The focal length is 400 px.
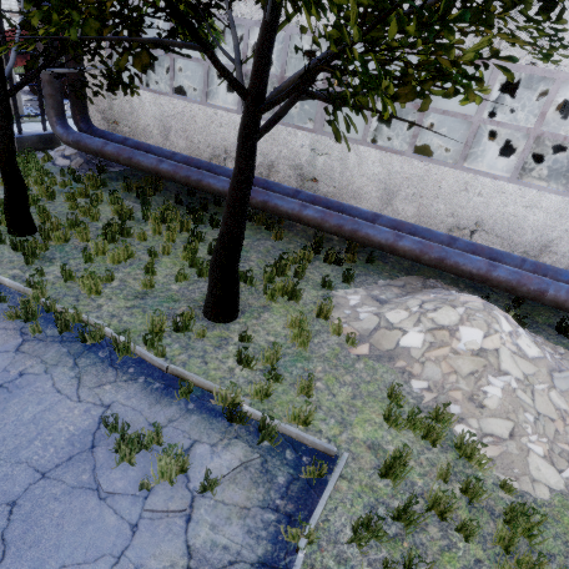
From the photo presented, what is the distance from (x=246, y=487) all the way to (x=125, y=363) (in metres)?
2.89

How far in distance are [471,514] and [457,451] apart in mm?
989

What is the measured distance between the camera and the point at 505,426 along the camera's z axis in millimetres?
6516

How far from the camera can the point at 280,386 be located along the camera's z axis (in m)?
6.67

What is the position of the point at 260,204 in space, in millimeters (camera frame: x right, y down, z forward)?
(-686, -2206, 11021)

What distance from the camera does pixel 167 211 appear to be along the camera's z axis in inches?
441

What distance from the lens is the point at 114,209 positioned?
11093 mm

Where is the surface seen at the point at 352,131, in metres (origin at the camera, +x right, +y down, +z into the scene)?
(2.07, -4.69, 12.46)

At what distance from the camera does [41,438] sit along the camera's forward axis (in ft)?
16.8

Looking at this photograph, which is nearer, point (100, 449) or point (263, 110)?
point (100, 449)

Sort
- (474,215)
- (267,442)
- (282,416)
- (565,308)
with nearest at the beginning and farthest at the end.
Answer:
1. (267,442)
2. (282,416)
3. (565,308)
4. (474,215)

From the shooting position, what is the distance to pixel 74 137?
42.6 feet

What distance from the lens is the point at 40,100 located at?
14490 millimetres

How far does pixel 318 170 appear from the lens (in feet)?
40.1

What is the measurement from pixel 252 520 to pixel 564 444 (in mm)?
5242

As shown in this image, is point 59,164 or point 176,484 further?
point 59,164

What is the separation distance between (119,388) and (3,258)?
481cm

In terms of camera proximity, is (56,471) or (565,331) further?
(565,331)

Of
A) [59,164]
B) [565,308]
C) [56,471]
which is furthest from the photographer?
[59,164]

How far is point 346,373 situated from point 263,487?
2.72m

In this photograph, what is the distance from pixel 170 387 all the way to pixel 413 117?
1425cm

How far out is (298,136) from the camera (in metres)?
12.1

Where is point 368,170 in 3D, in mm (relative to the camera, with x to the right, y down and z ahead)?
(2396, -3266, 11606)
